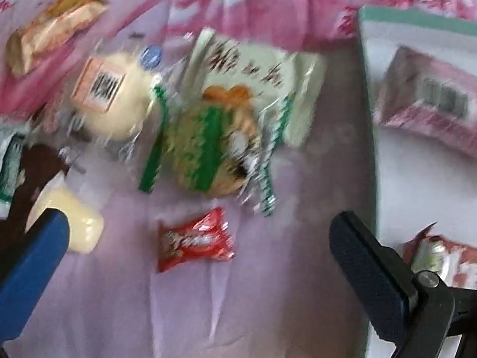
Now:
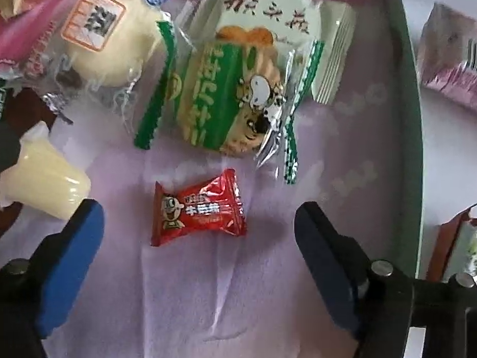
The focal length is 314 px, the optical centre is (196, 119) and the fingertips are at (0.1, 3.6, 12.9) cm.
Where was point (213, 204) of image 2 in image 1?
[205, 236]
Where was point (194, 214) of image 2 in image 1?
[190, 245]
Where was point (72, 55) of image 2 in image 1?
[82, 117]
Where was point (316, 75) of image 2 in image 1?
[289, 123]
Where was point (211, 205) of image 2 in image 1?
[204, 237]
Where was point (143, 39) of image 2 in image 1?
[141, 100]
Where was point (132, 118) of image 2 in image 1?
[136, 168]
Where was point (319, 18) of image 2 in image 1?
[292, 71]
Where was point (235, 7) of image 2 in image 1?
[218, 68]
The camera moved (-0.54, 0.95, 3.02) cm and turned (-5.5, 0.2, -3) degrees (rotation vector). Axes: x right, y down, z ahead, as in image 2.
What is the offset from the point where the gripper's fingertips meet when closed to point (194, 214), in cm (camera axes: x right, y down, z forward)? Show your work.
Match in image 1: (190, 245)
Lens distortion: small
Corrected for the turn = (190, 245) rotated by (5.5, -0.2, 3) degrees = (184, 211)
Parallax in x = 184 - 194 = -10 px
Pixels from centre = 184 - 196 = -12 px
Depth = (focal length * move right - pixels from centre * move ahead) / parallax = (314 * (-0.54) - (-12) * 3.02) / (-10) = (-169.56 - (-36.24)) / (-10) = -133.32 / (-10) = 13.3 cm
Right of the camera = (x - centre x) * depth / focal length = (194 - 196) * 13.3 / 314 = -0.1 cm
Down from the camera = (y - centre y) * depth / focal length = (214 - 119) * 13.3 / 314 = 4.0 cm
Offset = (right, down, depth) - fingertips = (-0.1, 4.0, 13.3) - (0.1, 3.6, 12.9) = (-0.2, 0.4, 0.4) cm
Between the fingers? yes
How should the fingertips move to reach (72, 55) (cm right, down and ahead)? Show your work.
Match in image 1: (82, 117)
Lens distortion: too large to triangulate
Depth by eye ≈ 14.6 cm
Right of the camera ≈ -6.2 cm
Down from the camera ≈ -3.2 cm
Offset = (right, down, depth) - fingertips = (-6.2, -3.2, 14.6) - (0.1, 3.6, 12.9) = (-6.3, -6.8, 1.7) cm
Between the fingers? no
